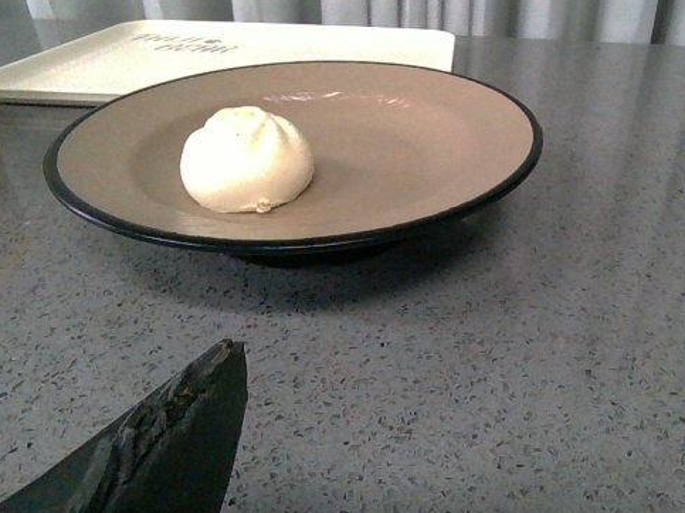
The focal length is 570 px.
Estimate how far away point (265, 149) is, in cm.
23.3
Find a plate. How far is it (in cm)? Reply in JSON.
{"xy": [419, 146], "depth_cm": 30.6}
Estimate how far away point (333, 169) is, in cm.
29.1
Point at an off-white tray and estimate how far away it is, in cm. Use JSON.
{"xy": [128, 57], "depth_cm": 57.4}
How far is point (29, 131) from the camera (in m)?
0.393
